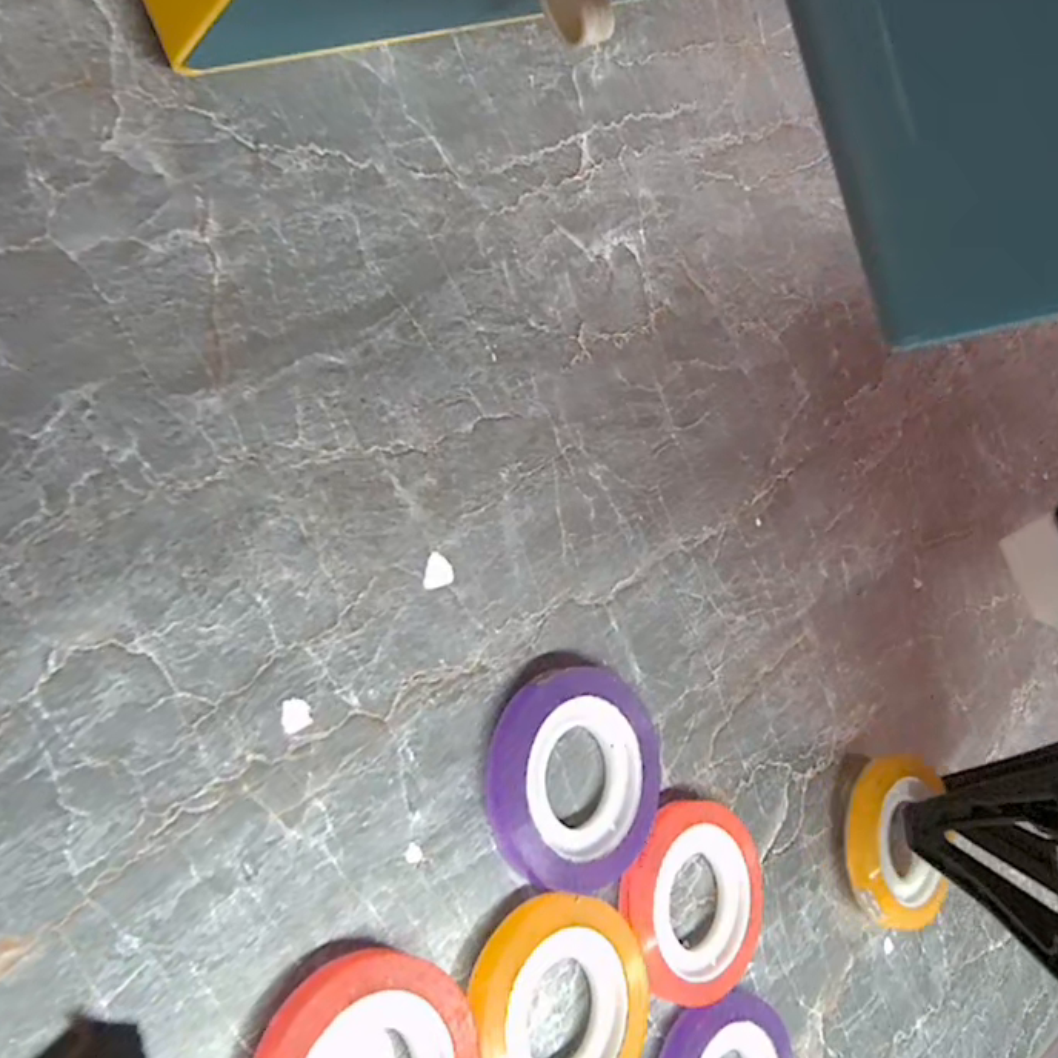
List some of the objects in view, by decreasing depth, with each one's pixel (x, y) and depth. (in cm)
red tape roll: [702, 971]; 29.7 cm
purple tape roll: [589, 855]; 27.5 cm

